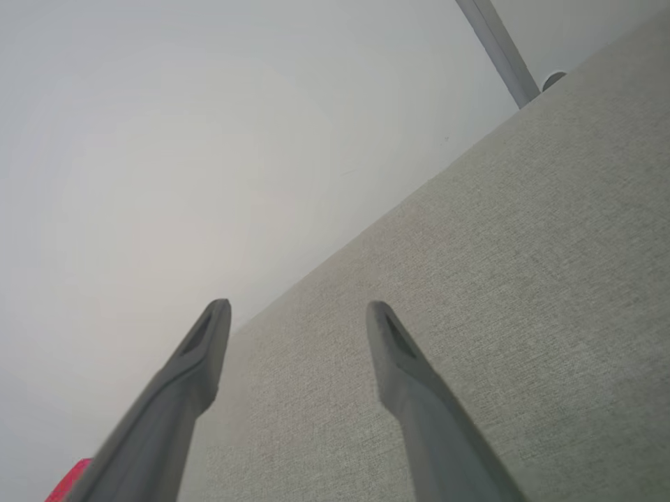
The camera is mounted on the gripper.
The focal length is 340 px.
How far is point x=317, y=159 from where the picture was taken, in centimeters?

53.0 centimeters

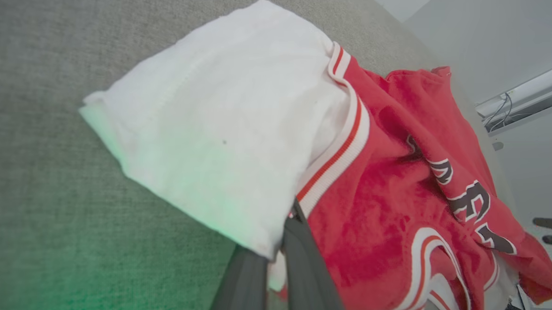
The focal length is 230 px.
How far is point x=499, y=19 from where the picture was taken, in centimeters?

65.4 centimeters

